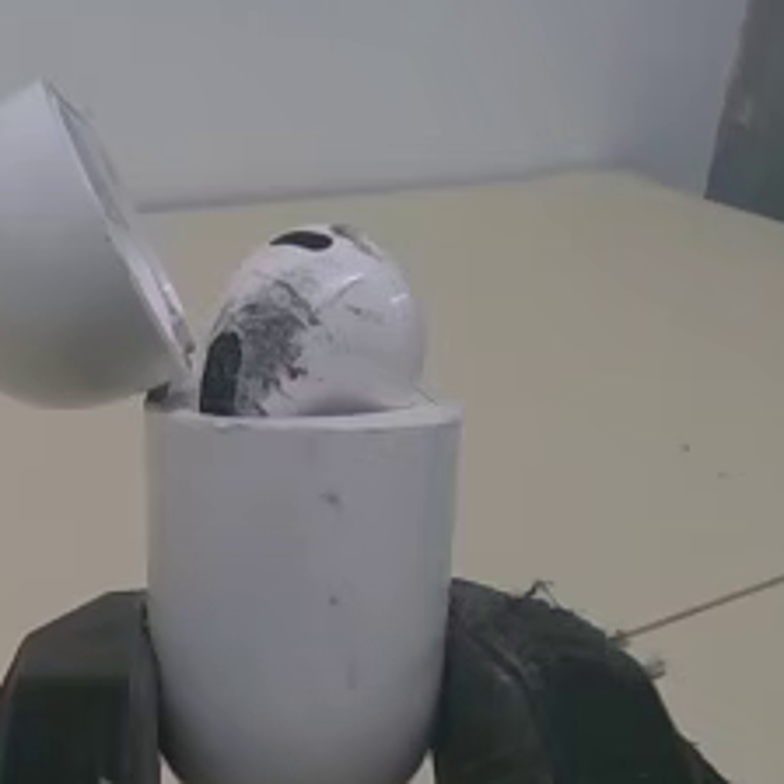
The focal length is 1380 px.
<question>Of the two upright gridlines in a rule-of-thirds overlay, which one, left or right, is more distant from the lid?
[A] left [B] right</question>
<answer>B</answer>
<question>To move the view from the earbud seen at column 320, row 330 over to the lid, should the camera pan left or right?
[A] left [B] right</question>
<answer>A</answer>
